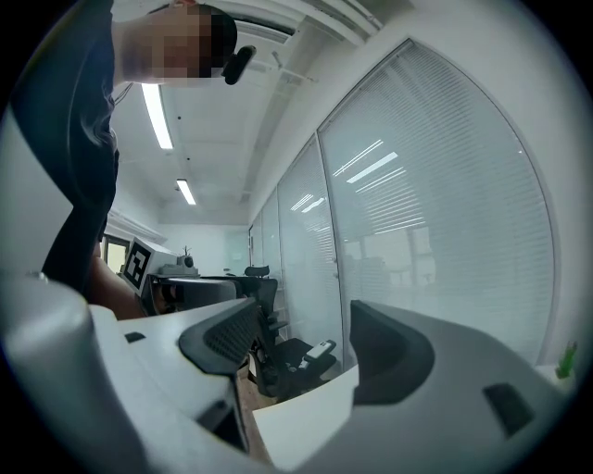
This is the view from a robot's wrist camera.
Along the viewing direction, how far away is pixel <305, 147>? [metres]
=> 1.39
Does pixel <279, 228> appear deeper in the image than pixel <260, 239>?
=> no
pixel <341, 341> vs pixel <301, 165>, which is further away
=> pixel <301, 165>
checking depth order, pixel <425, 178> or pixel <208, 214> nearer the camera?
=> pixel <425, 178>
